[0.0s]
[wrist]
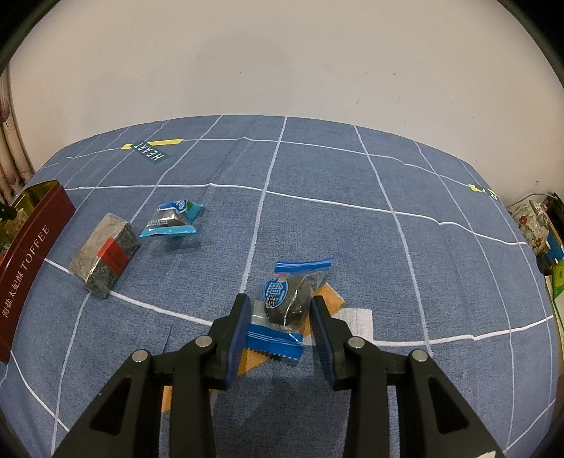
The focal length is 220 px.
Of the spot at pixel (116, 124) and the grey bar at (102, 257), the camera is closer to the grey bar at (102, 257).
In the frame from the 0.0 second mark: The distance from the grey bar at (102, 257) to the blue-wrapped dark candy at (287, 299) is 13.0cm.
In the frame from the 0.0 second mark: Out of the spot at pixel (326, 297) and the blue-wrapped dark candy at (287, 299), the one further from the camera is the spot at pixel (326, 297).
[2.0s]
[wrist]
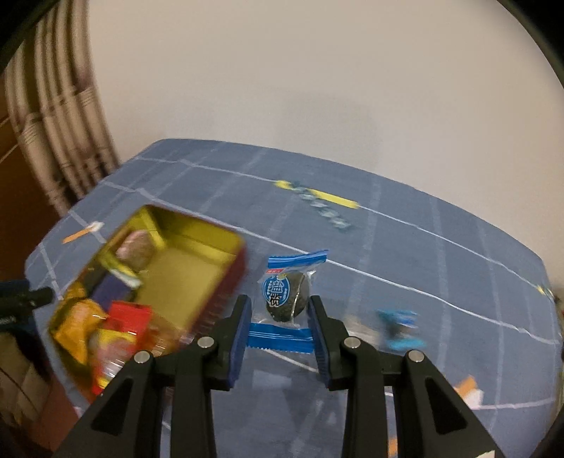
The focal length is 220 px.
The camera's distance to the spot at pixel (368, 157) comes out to 37.6cm.
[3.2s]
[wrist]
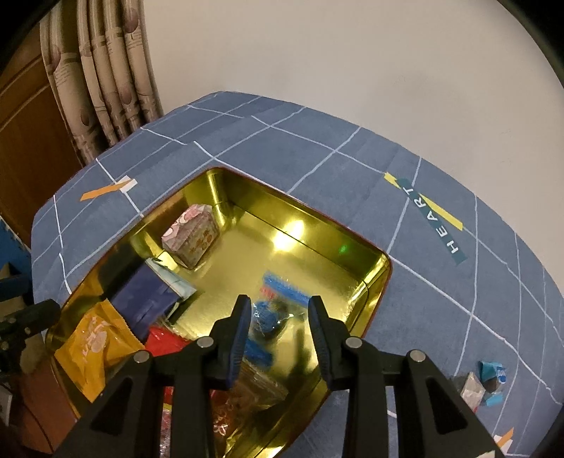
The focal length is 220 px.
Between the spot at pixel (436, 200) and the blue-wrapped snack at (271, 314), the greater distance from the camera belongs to the spot at pixel (436, 200).
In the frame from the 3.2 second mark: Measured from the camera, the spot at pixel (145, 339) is 12.9cm away.
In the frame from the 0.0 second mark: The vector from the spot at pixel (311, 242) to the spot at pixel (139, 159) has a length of 28.1cm.
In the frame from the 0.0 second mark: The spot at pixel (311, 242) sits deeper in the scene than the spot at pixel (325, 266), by 3.2cm.
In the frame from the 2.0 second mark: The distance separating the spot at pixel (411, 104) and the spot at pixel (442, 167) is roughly 13.4cm.
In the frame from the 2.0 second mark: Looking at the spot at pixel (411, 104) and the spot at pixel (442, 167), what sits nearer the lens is the spot at pixel (411, 104).
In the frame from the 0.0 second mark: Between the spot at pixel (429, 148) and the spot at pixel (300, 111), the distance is 26.6cm.
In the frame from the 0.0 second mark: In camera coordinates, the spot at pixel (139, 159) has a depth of 25.7cm.
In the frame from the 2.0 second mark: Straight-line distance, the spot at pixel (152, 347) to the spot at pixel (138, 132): 79.6cm.
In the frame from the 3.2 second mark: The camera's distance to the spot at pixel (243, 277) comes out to 17.7cm.
